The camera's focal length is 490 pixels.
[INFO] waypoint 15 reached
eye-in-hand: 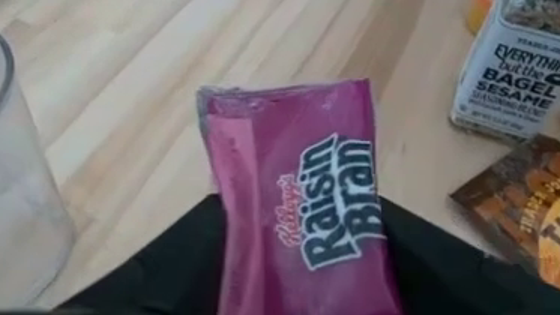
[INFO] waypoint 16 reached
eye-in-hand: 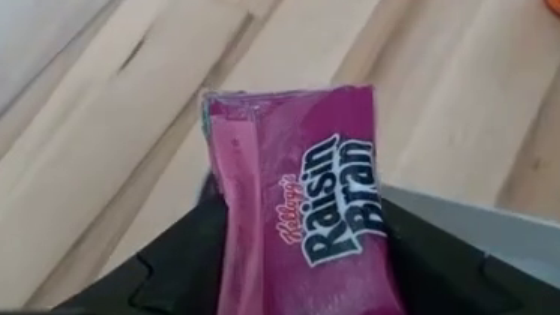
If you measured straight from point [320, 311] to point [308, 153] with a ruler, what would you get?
About 3.0 cm

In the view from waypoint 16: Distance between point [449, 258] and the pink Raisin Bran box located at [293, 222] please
About 3.0 cm

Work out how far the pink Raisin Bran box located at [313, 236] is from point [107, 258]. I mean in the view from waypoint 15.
About 15.7 cm

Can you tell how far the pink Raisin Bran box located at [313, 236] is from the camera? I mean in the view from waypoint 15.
About 9.1 cm

